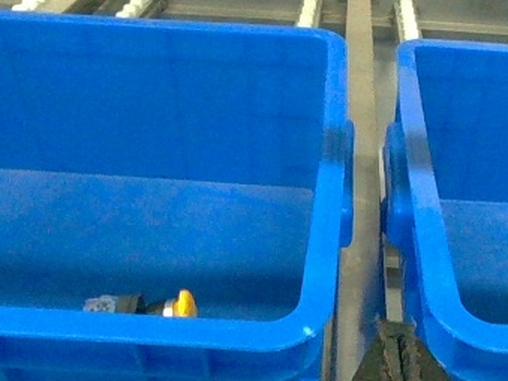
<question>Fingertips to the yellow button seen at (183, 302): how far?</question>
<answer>33.9 centimetres, roughly.</answer>
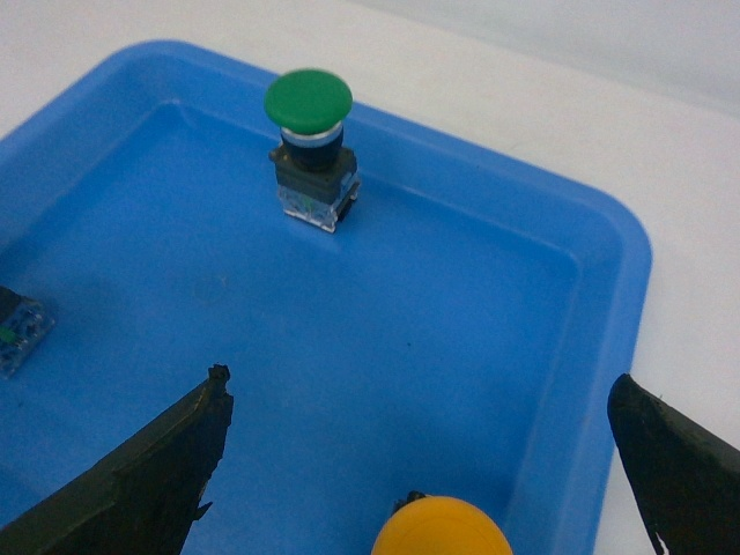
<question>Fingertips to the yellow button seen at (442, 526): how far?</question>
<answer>4.1 centimetres, roughly.</answer>
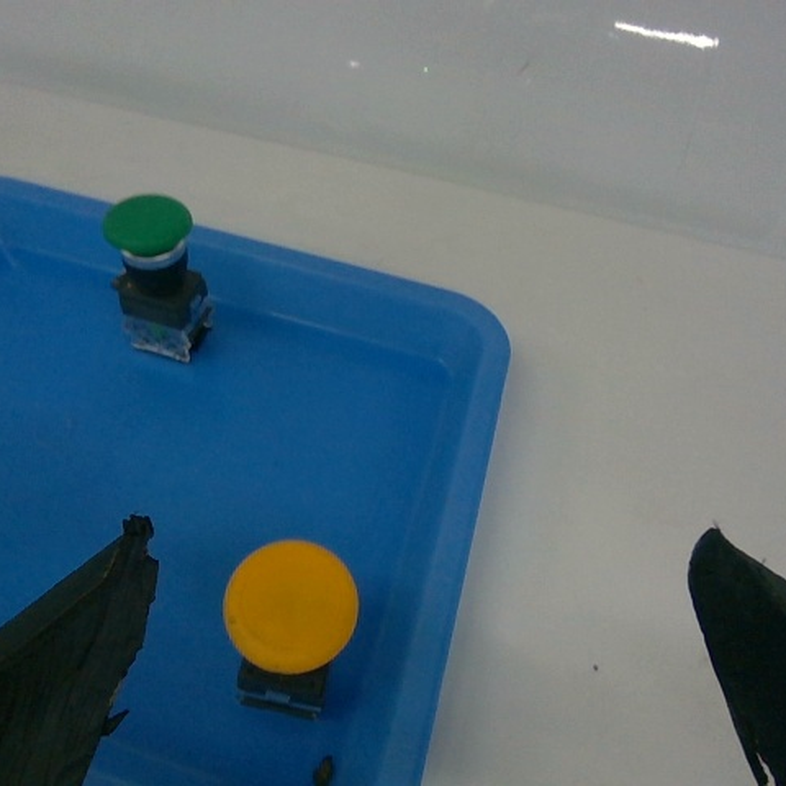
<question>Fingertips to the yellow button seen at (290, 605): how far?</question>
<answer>9.3 centimetres, roughly.</answer>
